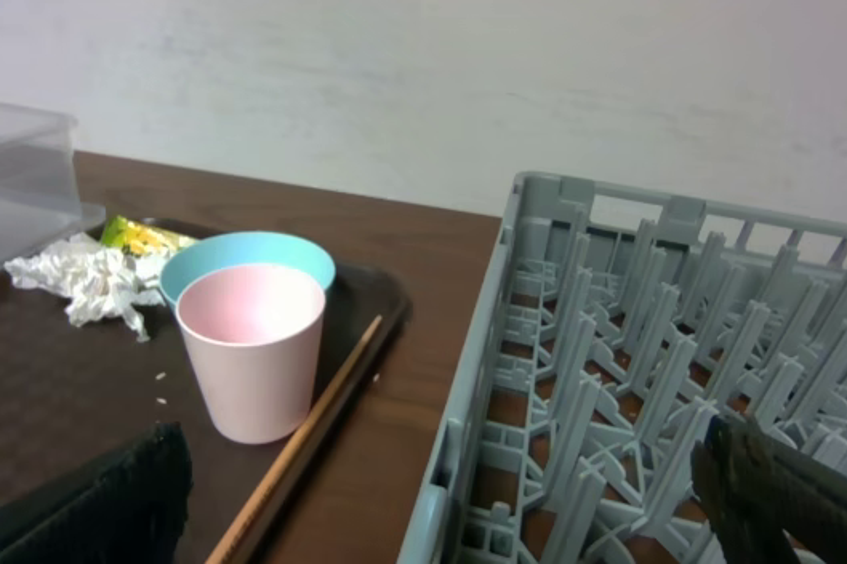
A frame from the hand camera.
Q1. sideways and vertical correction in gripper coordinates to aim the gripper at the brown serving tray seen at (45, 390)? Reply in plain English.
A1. Go 23.8 cm left and 12.4 cm down.

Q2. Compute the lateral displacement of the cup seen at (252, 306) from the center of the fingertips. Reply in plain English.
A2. Maybe 10.8 cm left.

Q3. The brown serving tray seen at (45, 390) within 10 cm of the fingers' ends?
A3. no

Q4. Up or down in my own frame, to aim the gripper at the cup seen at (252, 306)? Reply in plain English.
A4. It's down in the gripper's frame.

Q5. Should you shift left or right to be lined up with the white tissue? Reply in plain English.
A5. Should be left.

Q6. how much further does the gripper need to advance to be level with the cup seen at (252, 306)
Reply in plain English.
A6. Approx. 19.6 cm.

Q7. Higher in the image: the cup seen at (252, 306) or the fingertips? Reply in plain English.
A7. The cup seen at (252, 306) is higher in the image.

